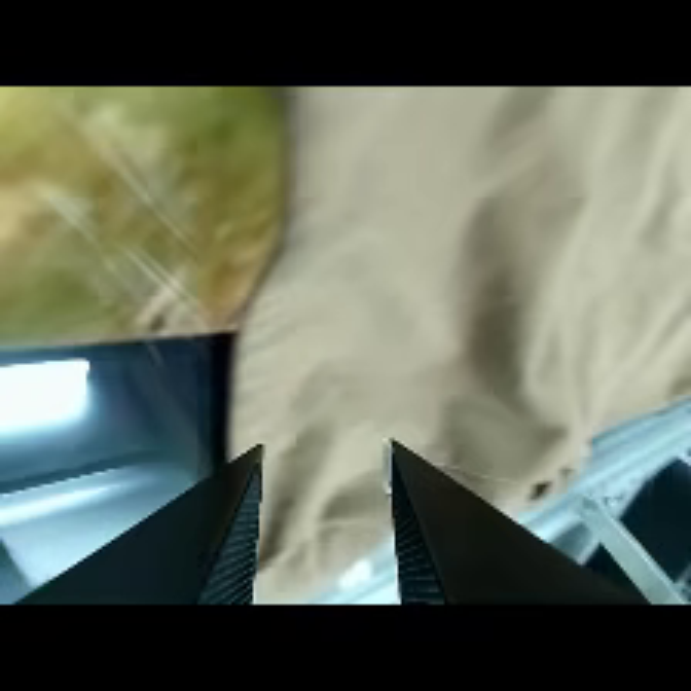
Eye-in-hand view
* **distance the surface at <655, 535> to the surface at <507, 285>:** 18.9 inches.
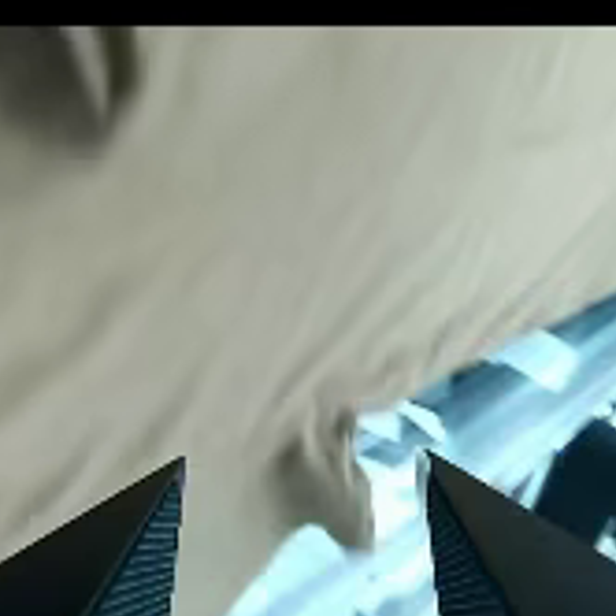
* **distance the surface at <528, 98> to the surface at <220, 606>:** 11.3 inches.
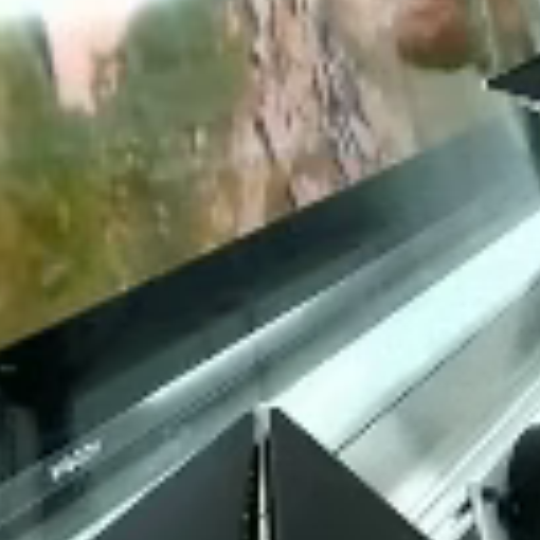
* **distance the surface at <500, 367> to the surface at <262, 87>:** 10.5 inches.
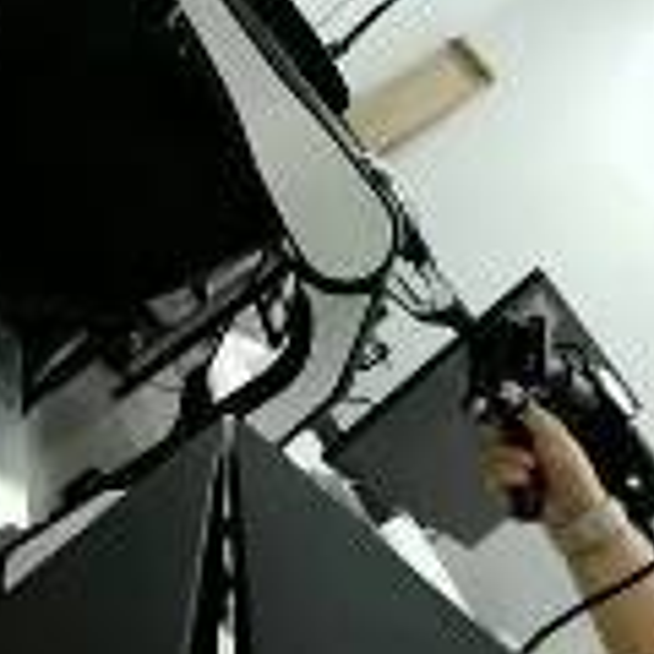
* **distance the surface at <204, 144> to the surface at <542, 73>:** 148.9 inches.
